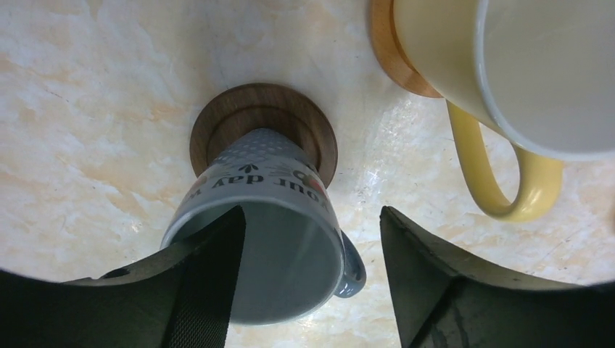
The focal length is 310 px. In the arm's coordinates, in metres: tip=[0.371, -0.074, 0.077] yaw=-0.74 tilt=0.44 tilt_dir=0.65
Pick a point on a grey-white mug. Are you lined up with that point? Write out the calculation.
Grey-white mug: pixel (302, 267)
Spot straight below the gripper: (304, 164)
Gap right in the image ≈ -0.007 m
Gap up in the image ≈ -0.021 m
Image right, in the arm's axes = (cos(yaw), sin(yaw)) = (cos(-0.74), sin(-0.74)) = (0.738, -0.674)
Image up, in the arm's axes = (-sin(yaw), cos(yaw)) = (0.674, 0.738)
Move = gap right × image right + gap up × image up = -0.007 × (0.738, -0.674) + (-0.021) × (0.674, 0.738) = (-0.019, -0.011) m
New position = tip + move = (0.371, -0.074) + (-0.019, -0.011) = (0.352, -0.085) m
Distance to move = √((-0.019)² + (-0.011)²) = 0.022 m
Lined up (within 0.02 m)? 0.022 ≥ 0.02, so no
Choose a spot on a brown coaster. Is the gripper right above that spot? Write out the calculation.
Brown coaster: pixel (257, 105)
Spot straight below the gripper: (304, 164)
Gap right in the image ≈ -0.028 m
Gap up in the image ≈ 0.041 m
Image right, in the arm's axes = (cos(yaw), sin(yaw)) = (cos(-0.74), sin(-0.74)) = (0.738, -0.674)
Image up, in the arm's axes = (-sin(yaw), cos(yaw)) = (0.674, 0.738)
Move = gap right × image right + gap up × image up = -0.028 × (0.738, -0.674) + 0.041 × (0.674, 0.738) = (0.007, 0.049) m
New position = tip + move = (0.371, -0.074) + (0.007, 0.049) = (0.378, -0.025) m
Distance to move = √(0.007² + 0.049²) = 0.049 m
Lined up (within 0.02 m)? 0.049 ≥ 0.02, so no
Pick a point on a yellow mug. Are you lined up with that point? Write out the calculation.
Yellow mug: pixel (523, 86)
Spot straight below the gripper: (304, 164)
Gap right in the image ≈ 0.051 m
Gap up in the image ≈ 0.068 m
Image right, in the arm's axes = (cos(yaw), sin(yaw)) = (cos(-0.74), sin(-0.74)) = (0.738, -0.674)
Image up, in the arm's axes = (-sin(yaw), cos(yaw)) = (0.674, 0.738)
Move = gap right × image right + gap up × image up = 0.051 × (0.738, -0.674) + 0.068 × (0.674, 0.738) = (0.083, 0.016) m
New position = tip + move = (0.371, -0.074) + (0.083, 0.016) = (0.454, -0.058) m
Distance to move = √(0.083² + 0.016²) = 0.085 m
Lined up (within 0.02 m)? 0.085 ≥ 0.02, so no
